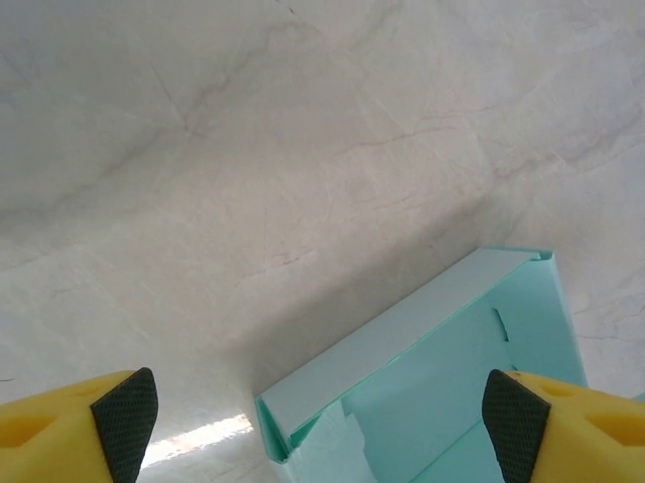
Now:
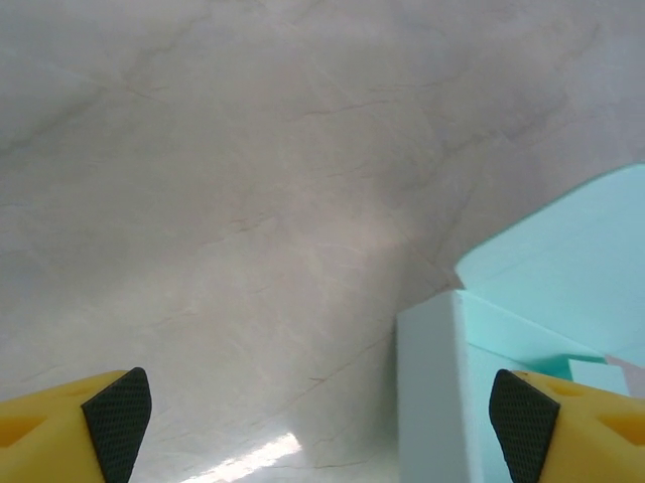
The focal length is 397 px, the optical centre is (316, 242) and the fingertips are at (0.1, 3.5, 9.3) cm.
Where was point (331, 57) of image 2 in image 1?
[385, 85]
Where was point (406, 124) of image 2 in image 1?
[458, 151]
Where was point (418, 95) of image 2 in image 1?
[474, 120]
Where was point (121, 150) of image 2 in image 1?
[176, 189]
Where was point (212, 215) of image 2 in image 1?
[256, 249]
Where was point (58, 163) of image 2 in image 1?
[119, 203]
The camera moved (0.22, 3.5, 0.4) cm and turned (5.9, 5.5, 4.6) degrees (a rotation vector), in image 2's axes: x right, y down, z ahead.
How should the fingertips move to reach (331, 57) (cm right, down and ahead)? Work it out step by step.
In image 1: (385, 85)
Lens distortion: small
With the camera's turn undone = (385, 85) rotated by (-5.9, -5.5, -4.6) degrees = (334, 129)
Disparity in y = 129 - 57 = 72 px
Pixels from centre = 129 - 242 = -113 px
Depth = (focal length * move down - pixels from centre * move ahead) / disparity = (397 * 3.5 - (-113) * 0.4) / 72 = (1389.5 - (-45.2)) / 72 = 1434.7 / 72 = 19.9 cm
Right of the camera = (x - centre x) * depth / focal length = (331 - 316) * 19.9 / 397 = 0.8 cm
Down from the camera = (y - centre y) * depth / focal length = (57 - 242) * 19.9 / 397 = -9.3 cm
From the fingertips = (right, down, depth) - fingertips = (0.8, -9.3, 19.9) - (0.1, 3.5, 9.3) = (0.7, -12.8, 10.6) cm
Is that point where the fingertips would close? no
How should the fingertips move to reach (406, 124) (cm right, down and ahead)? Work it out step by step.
In image 1: (458, 151)
Lens distortion: small
With the camera's turn undone = (458, 151) rotated by (-5.9, -5.5, -4.6) degrees = (408, 186)
Disparity in y = 186 - 124 = 62 px
Pixels from centre = 186 - 242 = -56 px
Depth = (focal length * move down - pixels from centre * move ahead) / disparity = (397 * 3.5 - (-56) * 0.4) / 62 = (1389.5 - (-22.4)) / 62 = 1411.9 / 62 = 22.8 cm
Right of the camera = (x - centre x) * depth / focal length = (406 - 316) * 22.8 / 397 = 5.2 cm
Down from the camera = (y - centre y) * depth / focal length = (124 - 242) * 22.8 / 397 = -6.8 cm
From the fingertips = (right, down, depth) - fingertips = (5.2, -6.8, 22.8) - (0.1, 3.5, 9.3) = (5.1, -10.3, 13.5) cm
Is that point where the fingertips would close? no
